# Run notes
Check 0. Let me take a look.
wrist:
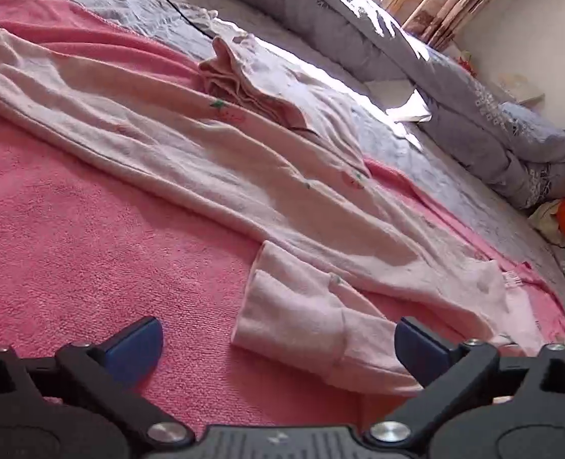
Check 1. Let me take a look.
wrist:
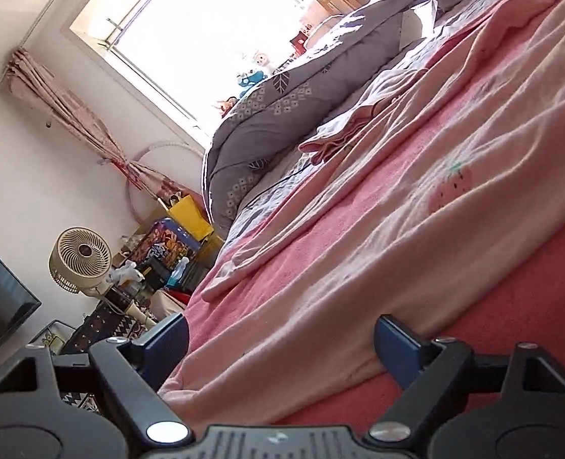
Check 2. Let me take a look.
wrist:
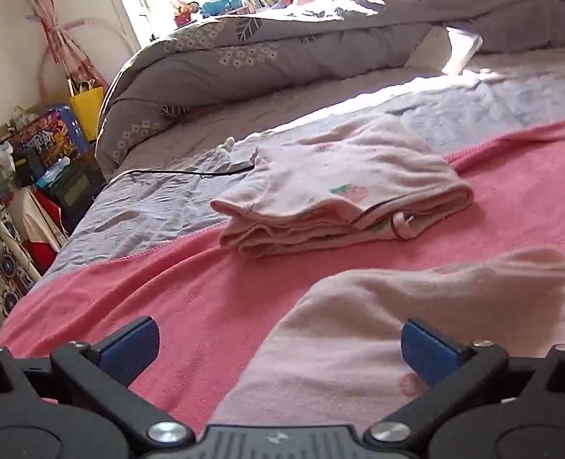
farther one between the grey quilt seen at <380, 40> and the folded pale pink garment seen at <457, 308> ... The grey quilt.
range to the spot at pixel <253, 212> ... 0.295 m.
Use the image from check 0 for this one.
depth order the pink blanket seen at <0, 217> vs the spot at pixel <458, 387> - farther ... The pink blanket seen at <0, 217>.
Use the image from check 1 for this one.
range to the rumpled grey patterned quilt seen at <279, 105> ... 1.124 m.
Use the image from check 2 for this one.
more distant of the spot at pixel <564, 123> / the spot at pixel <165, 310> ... The spot at pixel <564, 123>.
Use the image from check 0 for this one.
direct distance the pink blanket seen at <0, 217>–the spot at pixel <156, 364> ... 0.095 m.
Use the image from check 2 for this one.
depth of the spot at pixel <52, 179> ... 1.461 m.
